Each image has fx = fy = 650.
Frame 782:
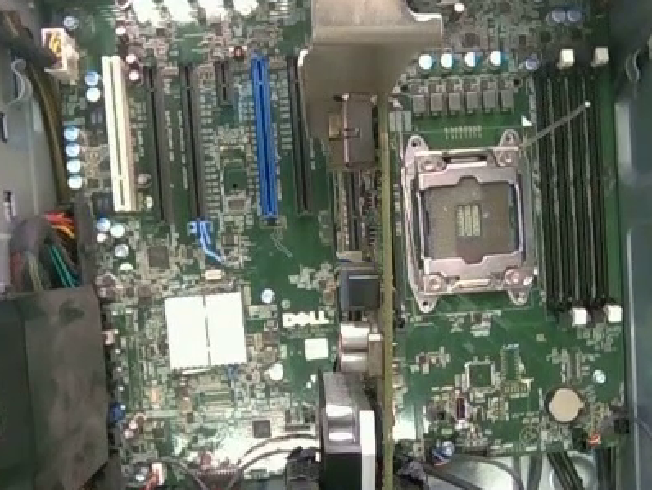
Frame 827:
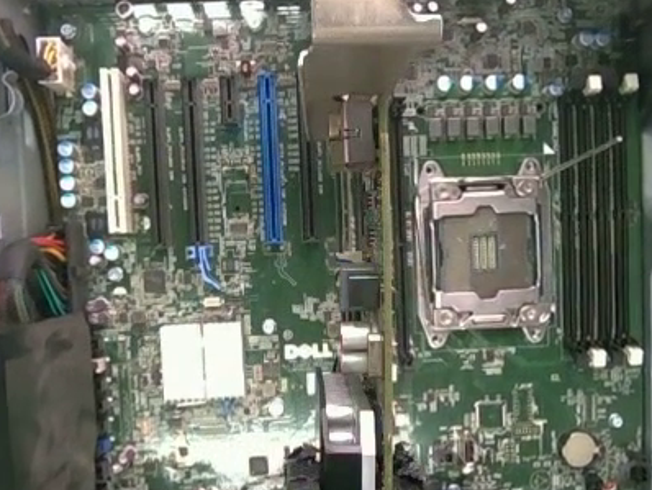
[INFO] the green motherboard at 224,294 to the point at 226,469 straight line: 9.9 cm
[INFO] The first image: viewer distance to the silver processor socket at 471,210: 38.3 cm
